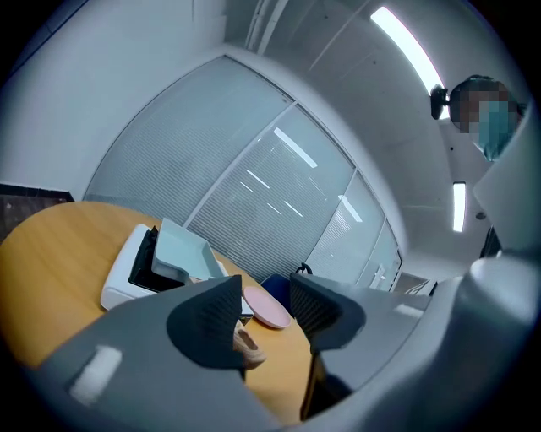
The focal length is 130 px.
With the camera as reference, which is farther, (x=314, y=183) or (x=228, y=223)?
(x=314, y=183)

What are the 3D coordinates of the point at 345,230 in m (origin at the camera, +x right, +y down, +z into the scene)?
(0.874, 0.183, 1.353)

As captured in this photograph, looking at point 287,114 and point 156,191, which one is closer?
point 156,191

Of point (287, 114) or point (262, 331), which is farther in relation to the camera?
point (287, 114)

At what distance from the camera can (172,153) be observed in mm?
811

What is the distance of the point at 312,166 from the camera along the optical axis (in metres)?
1.185

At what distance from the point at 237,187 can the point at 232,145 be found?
36.4 centimetres

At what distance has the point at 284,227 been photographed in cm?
111.5

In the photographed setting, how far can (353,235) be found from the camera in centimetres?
141.0

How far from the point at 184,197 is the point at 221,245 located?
0.479 metres

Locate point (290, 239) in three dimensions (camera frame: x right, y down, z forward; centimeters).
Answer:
(18.4, 22.0, 113.8)

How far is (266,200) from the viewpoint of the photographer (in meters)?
1.060

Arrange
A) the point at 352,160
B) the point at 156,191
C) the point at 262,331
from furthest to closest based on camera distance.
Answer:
1. the point at 352,160
2. the point at 156,191
3. the point at 262,331

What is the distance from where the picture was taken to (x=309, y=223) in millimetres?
1194

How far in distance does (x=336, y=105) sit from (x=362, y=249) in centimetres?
198.6

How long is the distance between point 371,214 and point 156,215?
7.934 ft

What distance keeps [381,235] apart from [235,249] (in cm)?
216.4

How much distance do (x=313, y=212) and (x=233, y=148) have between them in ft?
3.024

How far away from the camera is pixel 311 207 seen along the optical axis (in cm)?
119.3

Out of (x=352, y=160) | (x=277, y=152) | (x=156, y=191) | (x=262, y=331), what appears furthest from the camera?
(x=352, y=160)

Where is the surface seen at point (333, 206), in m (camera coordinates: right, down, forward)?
(0.677, -0.094, 1.280)

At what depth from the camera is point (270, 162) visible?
1058mm

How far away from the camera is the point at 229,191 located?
3.190 ft
